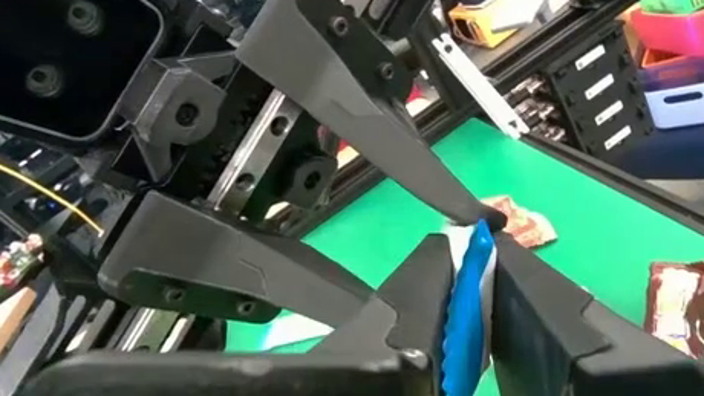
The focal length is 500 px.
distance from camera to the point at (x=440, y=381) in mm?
72mm

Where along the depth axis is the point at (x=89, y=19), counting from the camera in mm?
126mm

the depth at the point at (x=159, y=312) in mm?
156mm

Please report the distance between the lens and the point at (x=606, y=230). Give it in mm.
344mm

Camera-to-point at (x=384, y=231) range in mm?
520mm

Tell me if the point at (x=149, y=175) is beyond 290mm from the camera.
no

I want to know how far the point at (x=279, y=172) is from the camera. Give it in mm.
167mm

